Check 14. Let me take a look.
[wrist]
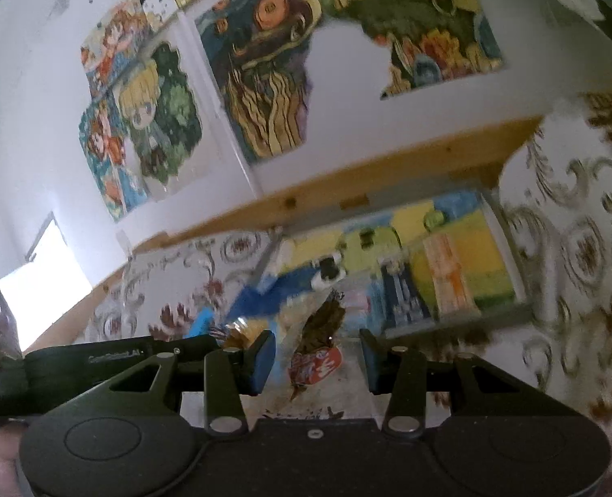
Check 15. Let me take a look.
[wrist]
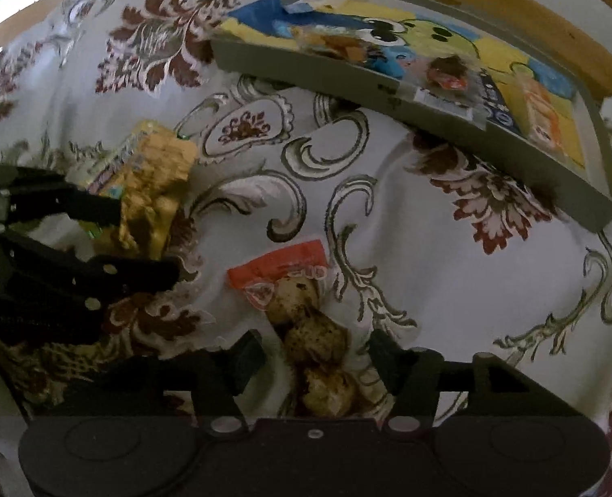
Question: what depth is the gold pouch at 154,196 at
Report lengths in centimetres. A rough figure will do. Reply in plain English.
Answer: Its depth is about 16 centimetres.

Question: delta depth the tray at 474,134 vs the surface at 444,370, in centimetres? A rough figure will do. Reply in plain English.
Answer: Something like 8 centimetres.

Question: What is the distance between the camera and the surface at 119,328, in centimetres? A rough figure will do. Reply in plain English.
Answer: About 15 centimetres.

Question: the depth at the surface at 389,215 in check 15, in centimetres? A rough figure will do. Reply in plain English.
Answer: Depth: 18 centimetres.

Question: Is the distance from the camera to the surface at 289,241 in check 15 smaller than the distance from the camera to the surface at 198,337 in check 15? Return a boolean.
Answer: False

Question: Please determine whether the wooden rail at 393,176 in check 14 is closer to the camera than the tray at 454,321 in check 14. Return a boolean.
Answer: False

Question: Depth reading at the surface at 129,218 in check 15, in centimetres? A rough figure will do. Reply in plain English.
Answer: That's 16 centimetres.

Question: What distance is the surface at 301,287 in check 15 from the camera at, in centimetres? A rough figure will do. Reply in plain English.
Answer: About 17 centimetres.

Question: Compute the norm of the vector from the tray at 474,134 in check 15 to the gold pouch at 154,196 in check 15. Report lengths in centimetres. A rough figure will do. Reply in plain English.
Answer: Around 20 centimetres, point to point.

